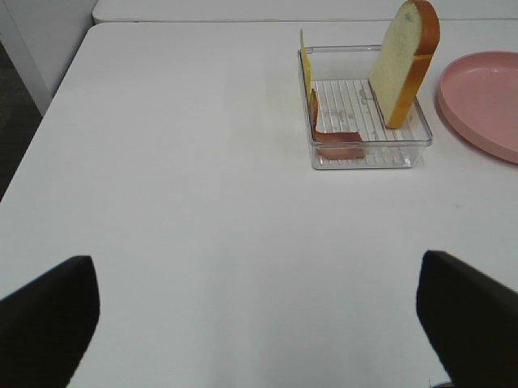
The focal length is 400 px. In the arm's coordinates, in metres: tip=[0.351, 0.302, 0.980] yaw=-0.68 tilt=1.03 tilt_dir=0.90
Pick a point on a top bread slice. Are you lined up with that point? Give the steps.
Top bread slice: pixel (410, 40)
Going straight down, the gripper lands: below the image
Gap right in the image ≈ 0.175 m
Gap up in the image ≈ 0.350 m
Image right, in the arm's axes = (cos(yaw), sin(yaw)) = (cos(-0.68), sin(-0.68)) = (0.778, -0.629)
Image up, in the arm's axes = (-sin(yaw), cos(yaw)) = (0.629, 0.778)
Move = gap right × image right + gap up × image up = 0.175 × (0.778, -0.629) + 0.350 × (0.629, 0.778) = (0.356, 0.162) m
Target = tip + move = (0.351, 0.302) + (0.356, 0.162) = (0.707, 0.464) m
Length of the move = √(0.356² + 0.162²) = 0.391 m
Lined up (within 0.02 m)? 0.391 ≥ 0.02, so no
